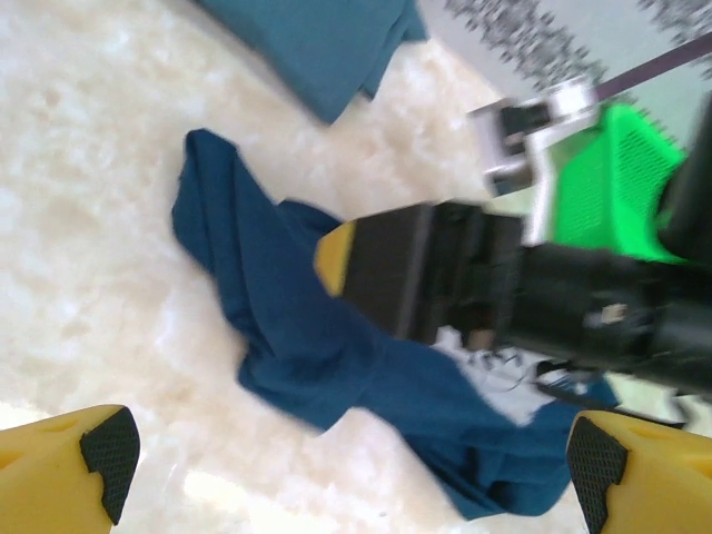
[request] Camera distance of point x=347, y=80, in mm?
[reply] 386 millimeters.
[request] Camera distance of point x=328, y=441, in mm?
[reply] 305 millimeters.
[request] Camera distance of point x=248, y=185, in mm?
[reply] 297 millimeters.
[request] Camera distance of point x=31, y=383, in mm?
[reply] 232 millimeters.
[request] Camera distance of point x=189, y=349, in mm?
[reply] 279 millimeters.
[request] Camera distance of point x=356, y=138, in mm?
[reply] 416 millimeters.
